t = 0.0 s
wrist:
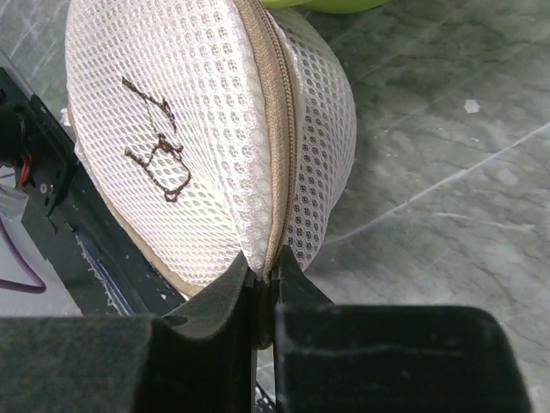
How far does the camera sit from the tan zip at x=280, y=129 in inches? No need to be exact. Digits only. 4
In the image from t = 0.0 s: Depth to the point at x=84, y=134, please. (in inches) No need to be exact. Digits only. 7
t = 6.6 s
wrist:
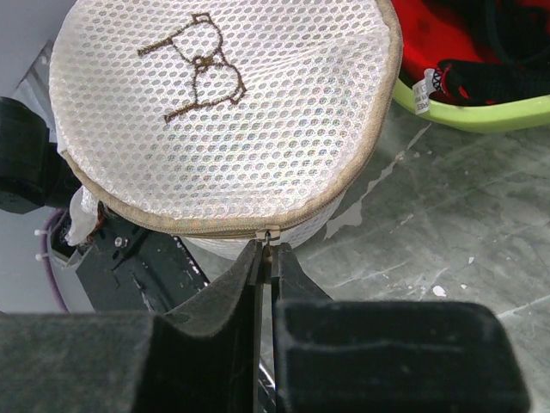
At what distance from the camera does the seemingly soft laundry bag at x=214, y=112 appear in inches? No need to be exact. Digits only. 6
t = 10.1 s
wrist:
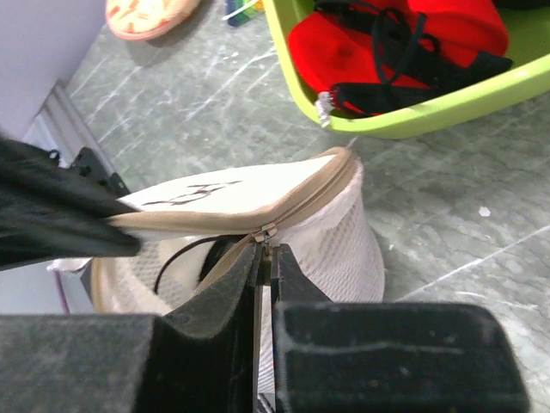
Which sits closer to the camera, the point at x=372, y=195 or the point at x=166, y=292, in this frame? point at x=166, y=292
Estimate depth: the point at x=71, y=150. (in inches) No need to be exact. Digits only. 22
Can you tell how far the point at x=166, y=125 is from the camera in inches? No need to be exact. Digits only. 18
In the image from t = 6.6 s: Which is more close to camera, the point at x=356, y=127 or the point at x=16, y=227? point at x=356, y=127
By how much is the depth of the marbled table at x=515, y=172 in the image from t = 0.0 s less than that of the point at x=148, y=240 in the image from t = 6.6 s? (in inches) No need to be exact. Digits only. 8
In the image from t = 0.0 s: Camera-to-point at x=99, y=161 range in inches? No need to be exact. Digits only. 7
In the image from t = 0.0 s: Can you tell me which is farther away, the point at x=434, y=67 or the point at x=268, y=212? point at x=434, y=67
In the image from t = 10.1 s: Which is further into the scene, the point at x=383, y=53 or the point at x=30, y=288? point at x=30, y=288
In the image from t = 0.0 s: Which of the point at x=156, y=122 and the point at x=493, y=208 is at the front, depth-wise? point at x=156, y=122
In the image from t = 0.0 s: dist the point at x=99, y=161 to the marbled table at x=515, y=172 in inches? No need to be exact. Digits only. 8
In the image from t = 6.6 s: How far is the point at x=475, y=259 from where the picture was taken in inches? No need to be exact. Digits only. 9
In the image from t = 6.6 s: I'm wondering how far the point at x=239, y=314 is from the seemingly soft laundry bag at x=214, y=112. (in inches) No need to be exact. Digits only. 4
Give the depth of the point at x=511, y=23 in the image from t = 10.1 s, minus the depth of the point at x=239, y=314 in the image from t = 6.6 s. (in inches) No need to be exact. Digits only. 7
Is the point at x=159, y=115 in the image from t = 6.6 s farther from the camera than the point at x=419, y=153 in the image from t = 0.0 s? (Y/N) N
